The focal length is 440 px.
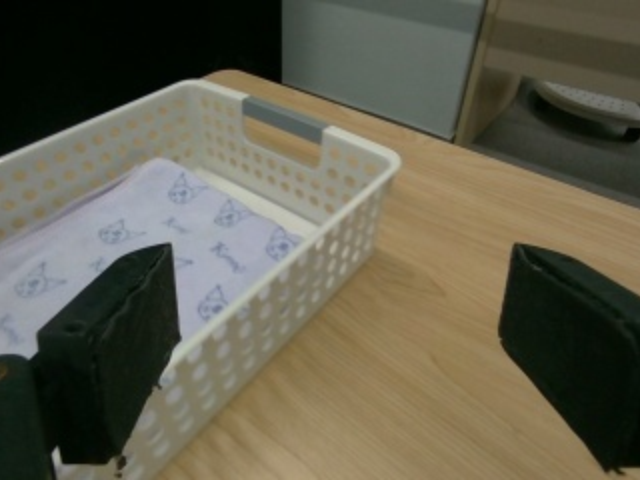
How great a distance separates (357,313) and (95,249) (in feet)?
0.60

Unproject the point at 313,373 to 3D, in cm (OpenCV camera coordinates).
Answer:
(-0.4, 7.8, 25.6)

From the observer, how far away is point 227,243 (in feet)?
0.96

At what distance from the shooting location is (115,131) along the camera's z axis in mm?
325

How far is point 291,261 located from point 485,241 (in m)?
0.19

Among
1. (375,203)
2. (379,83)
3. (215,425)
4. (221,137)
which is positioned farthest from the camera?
(379,83)

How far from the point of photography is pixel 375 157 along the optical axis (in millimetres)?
282

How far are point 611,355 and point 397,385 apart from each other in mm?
195

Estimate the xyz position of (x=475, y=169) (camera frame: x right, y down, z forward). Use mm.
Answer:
(146, -67, 416)

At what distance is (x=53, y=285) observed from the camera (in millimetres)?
268

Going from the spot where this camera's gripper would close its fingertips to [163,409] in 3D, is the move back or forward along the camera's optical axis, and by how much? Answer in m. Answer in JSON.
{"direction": "forward", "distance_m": 0.069}

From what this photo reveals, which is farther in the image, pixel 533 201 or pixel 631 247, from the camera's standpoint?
pixel 533 201

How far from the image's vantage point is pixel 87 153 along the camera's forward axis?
31.4 centimetres

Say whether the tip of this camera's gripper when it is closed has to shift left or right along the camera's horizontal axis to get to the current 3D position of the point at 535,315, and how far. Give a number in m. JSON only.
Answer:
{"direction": "right", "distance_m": 0.038}

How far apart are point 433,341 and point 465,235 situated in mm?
108

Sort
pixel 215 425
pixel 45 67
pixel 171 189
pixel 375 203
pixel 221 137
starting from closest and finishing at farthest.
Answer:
pixel 215 425 → pixel 375 203 → pixel 171 189 → pixel 221 137 → pixel 45 67

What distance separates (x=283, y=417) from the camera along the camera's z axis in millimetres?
236

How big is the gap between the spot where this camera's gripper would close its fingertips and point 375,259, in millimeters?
216

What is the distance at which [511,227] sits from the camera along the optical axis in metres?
0.35

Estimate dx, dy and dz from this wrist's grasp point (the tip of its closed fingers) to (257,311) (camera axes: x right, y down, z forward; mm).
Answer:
(-34, 28, 96)

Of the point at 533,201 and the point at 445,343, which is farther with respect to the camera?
the point at 533,201

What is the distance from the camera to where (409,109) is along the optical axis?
1.48 meters

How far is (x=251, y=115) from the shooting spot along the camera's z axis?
337mm

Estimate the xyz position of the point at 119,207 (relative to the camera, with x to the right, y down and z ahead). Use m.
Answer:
(-0.151, -0.025, 0.321)

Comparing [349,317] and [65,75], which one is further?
[65,75]

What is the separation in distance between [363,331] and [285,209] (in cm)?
13.1

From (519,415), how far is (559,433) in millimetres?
20
